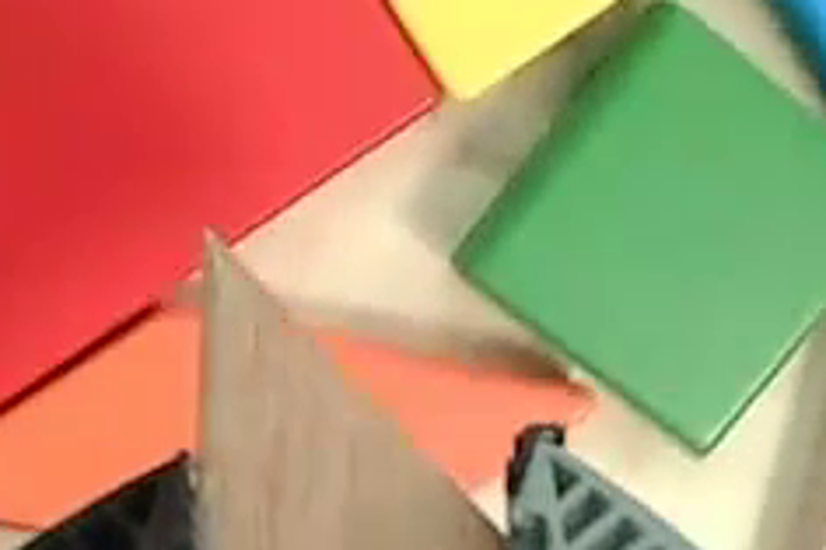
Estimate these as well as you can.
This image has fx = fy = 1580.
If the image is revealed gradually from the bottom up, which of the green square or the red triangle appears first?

the green square

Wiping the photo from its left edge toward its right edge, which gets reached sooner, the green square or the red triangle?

the red triangle

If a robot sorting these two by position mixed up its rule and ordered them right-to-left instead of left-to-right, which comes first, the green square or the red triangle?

the green square

